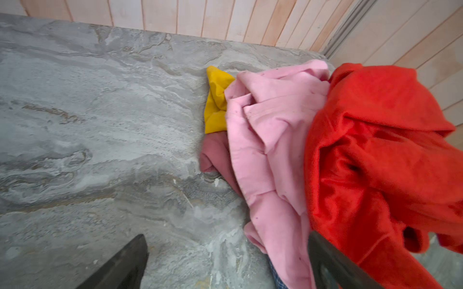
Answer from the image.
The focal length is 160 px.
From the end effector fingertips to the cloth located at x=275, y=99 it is seventeen centimetres.
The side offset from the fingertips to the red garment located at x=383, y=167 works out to thirteen centimetres to the right.
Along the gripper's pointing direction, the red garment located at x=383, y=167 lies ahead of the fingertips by five centimetres.
